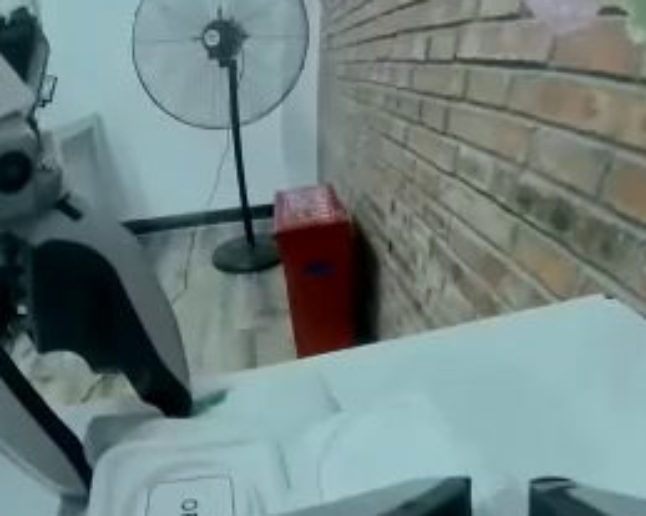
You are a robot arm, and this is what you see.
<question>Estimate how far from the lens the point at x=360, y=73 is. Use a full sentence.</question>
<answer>The point at x=360, y=73 sits 117.1cm from the camera.</answer>
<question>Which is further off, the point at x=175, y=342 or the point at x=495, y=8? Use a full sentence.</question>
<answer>Of the point at x=175, y=342 and the point at x=495, y=8, the more remote from the camera is the point at x=495, y=8.</answer>
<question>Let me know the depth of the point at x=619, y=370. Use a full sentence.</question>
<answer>In this image, the depth of the point at x=619, y=370 is roughly 18.8cm.</answer>
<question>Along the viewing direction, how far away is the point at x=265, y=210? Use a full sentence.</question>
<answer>Seen from the camera, the point at x=265, y=210 lies at a depth of 255.2cm.</answer>
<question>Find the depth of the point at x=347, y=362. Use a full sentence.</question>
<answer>From where the picture was taken, the point at x=347, y=362 is about 23.4cm away.</answer>
